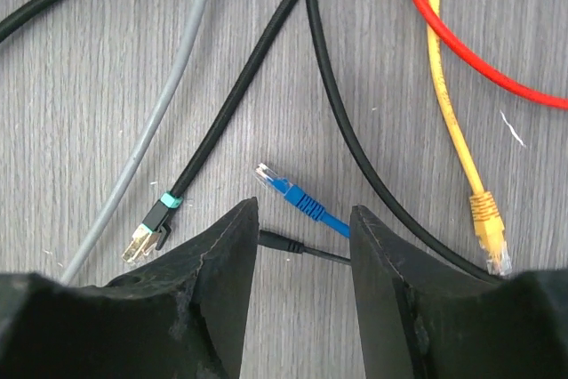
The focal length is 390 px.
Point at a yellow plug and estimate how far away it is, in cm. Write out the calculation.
Location: (486, 218)
Edges: (480, 193), (500, 275)
Size in the image = √((500 - 480)² + (275 - 193)²) = 84 px
Real size ≈ 4.4 cm
Depth = focal length × real size / size in the image = 390 × 4.4 / 84 = 20.4 cm
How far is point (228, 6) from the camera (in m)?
0.207
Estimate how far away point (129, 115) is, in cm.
20.9
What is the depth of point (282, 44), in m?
0.209
